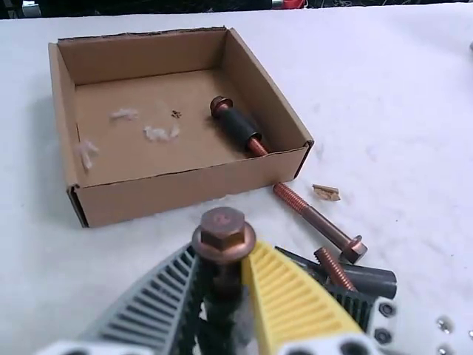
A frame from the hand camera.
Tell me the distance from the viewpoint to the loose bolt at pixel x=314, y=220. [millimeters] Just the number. 230
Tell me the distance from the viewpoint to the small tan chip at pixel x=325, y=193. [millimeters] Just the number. 251
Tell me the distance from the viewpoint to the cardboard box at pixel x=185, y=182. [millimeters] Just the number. 220
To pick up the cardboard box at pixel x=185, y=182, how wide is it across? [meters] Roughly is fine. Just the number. 0.16
